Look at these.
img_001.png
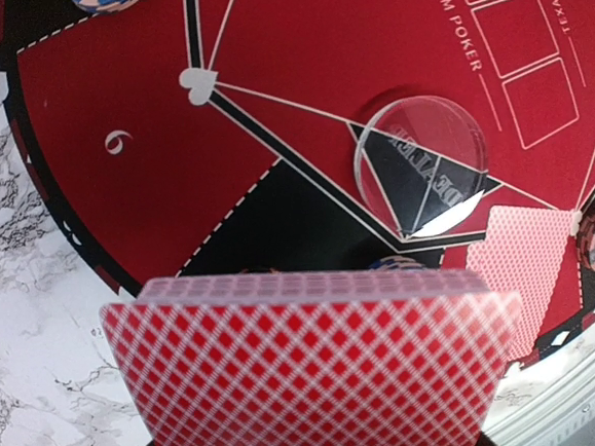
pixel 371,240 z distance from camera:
6.0 in
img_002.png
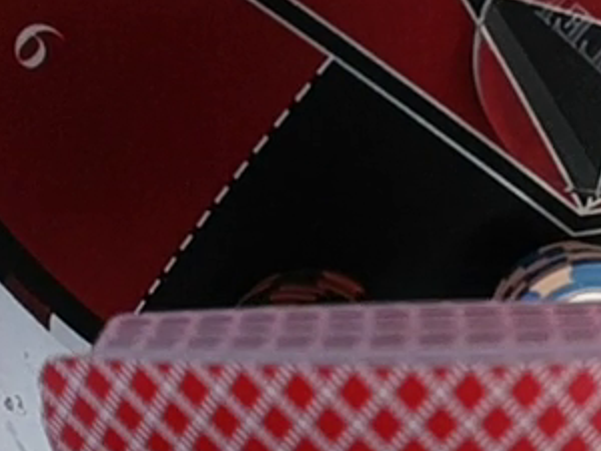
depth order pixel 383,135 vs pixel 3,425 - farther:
pixel 3,425
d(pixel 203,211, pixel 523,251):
3.0 in
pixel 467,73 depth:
5.5 in
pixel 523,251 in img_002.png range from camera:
5.9 in
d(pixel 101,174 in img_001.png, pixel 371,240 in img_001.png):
5.0 in
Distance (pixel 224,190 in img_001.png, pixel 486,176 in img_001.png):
4.7 in
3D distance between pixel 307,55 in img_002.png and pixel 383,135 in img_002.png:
1.0 in
